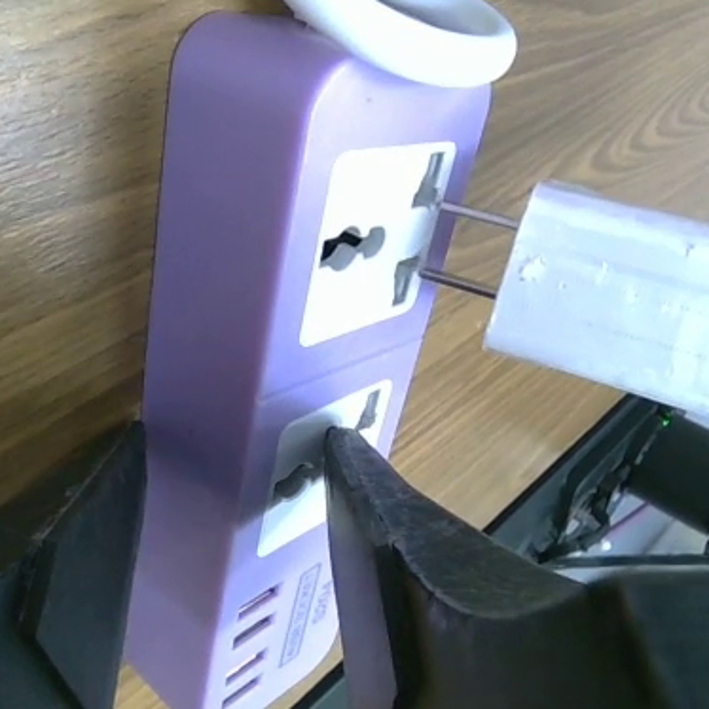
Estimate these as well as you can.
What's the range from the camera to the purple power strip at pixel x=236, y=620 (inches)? 6.2 inches.
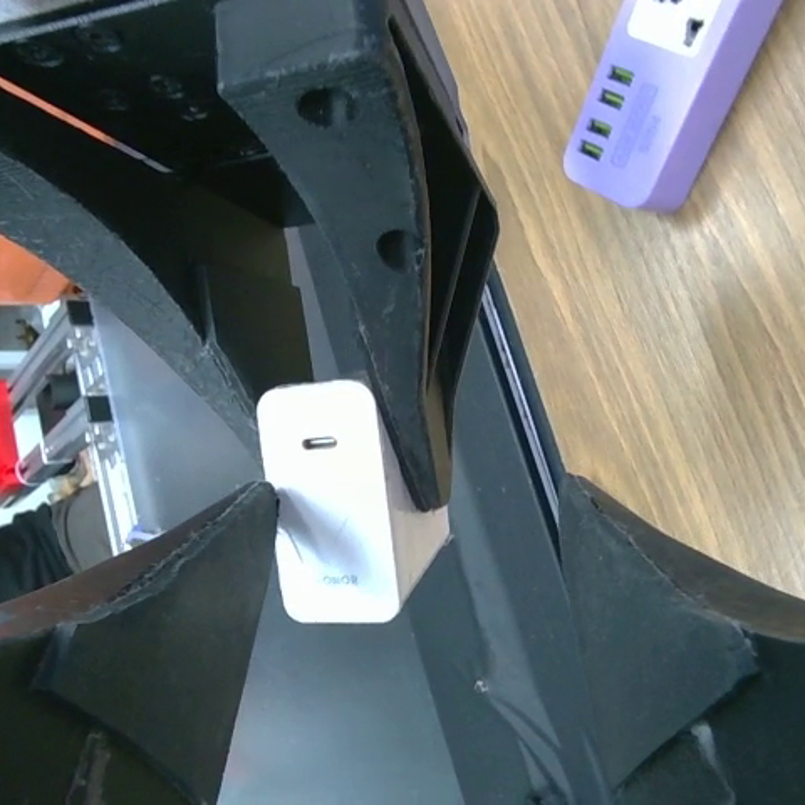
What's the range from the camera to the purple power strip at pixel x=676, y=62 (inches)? 10.1 inches.
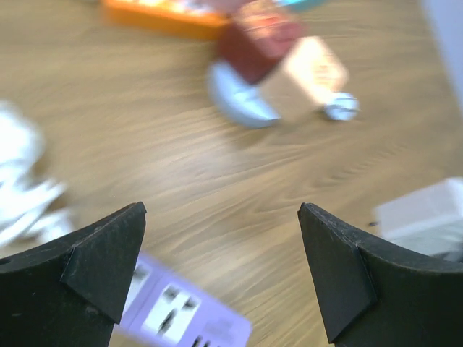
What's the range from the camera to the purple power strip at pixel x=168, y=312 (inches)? 8.2 inches.
